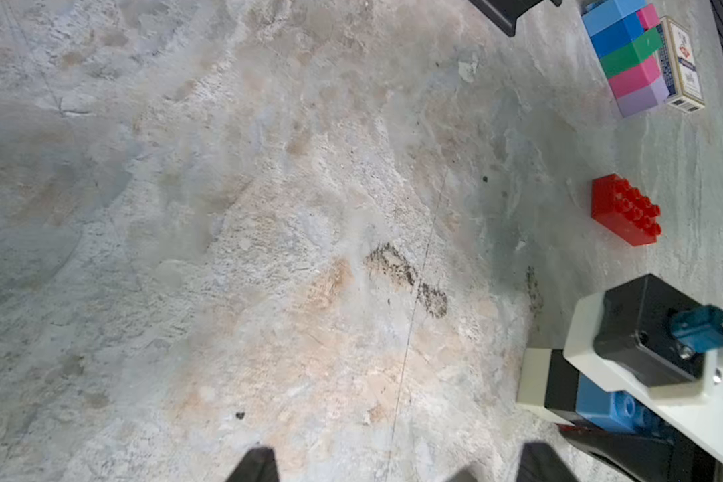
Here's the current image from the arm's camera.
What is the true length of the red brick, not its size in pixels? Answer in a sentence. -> I'd say 0.072m.
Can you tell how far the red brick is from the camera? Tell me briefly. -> Close to 0.347m.
